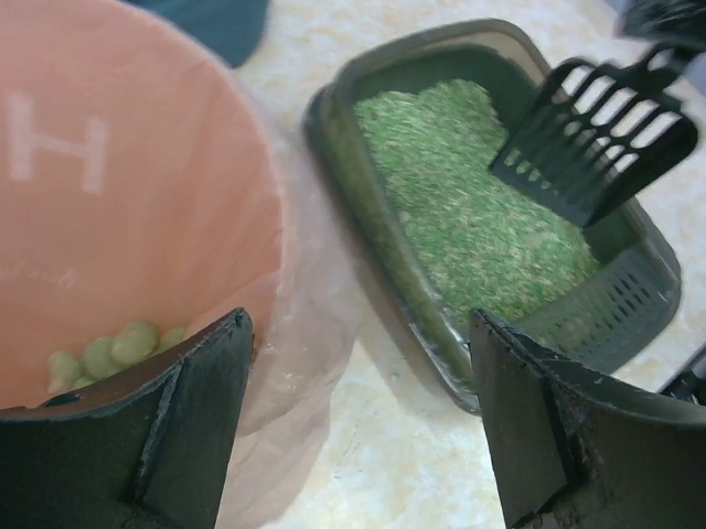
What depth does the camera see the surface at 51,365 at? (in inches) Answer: 12.4 in.
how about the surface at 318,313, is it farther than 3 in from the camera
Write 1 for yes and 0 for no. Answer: 1
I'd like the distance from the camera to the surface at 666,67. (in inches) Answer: It's 9.0 in away.
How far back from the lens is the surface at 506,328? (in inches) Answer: Depth: 4.8 in.
